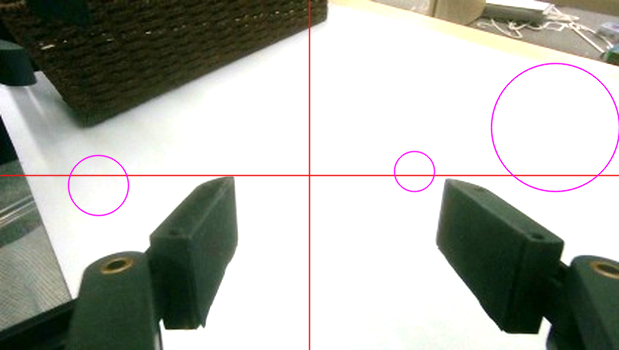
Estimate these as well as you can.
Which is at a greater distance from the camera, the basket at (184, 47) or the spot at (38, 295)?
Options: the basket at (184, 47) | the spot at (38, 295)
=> the basket at (184, 47)
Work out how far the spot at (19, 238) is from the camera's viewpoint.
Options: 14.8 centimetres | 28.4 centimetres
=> 28.4 centimetres
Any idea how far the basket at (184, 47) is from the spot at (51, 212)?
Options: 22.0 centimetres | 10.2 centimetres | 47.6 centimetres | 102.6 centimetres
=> 22.0 centimetres
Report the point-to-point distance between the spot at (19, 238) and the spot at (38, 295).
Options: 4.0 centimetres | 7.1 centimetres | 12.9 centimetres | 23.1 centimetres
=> 7.1 centimetres
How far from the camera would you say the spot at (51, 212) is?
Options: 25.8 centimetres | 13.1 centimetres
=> 25.8 centimetres
